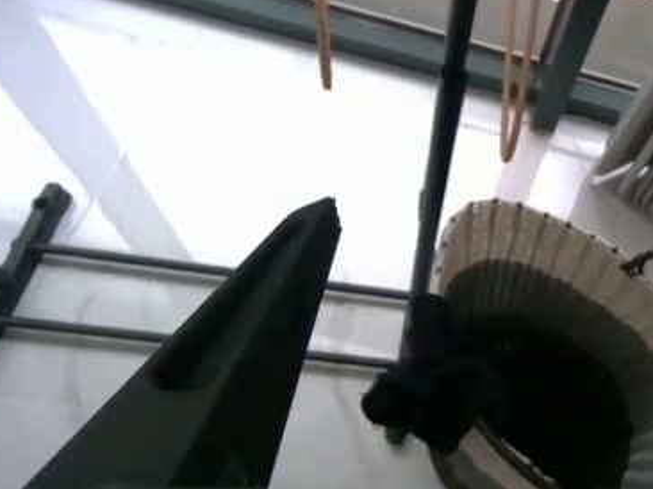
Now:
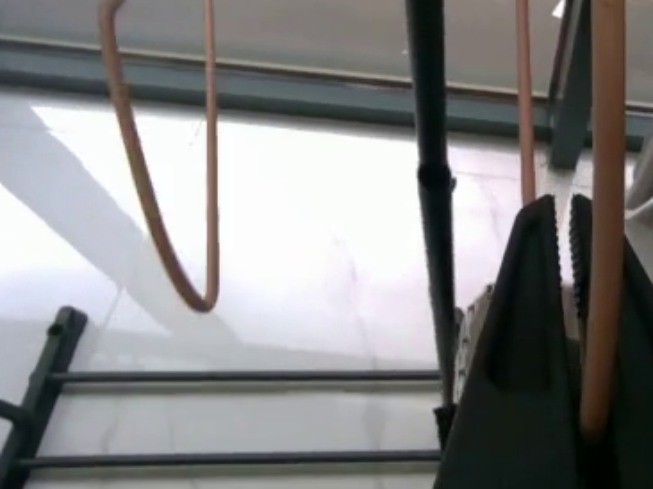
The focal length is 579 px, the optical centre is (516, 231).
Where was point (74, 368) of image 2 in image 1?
[55, 242]
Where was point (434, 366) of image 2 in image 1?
[400, 287]
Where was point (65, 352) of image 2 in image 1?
[48, 225]
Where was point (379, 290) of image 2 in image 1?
[357, 211]
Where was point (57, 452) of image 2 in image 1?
[33, 315]
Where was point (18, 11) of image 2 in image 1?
out of view
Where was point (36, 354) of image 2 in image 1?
[20, 223]
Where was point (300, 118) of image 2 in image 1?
[300, 42]
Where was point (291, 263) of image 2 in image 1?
[277, 175]
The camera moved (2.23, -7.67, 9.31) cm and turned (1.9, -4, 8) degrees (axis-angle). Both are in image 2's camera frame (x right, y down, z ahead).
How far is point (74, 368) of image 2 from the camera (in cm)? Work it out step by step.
In image 1: (55, 242)
Lens distortion: too large to triangulate
Estimated depth ≈ 103.0 cm
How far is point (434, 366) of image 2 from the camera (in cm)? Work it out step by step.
In image 1: (400, 287)
Lens distortion: small
Without the rotation = (400, 287) rotated by (-1.9, 4, -8) degrees = (451, 318)
Parallax in y = 318 - 366 = -48 px
Pixels from centre = 318 - 231 = 87 px
Depth = (focal length × move down - pixels from centre × move ahead) / parallax = (579 × (-7.67) - 87 × 9.31) / (-48) = (-4440.93 - 809.97) / (-48) = -5250.9 / (-48) = 109.4 cm
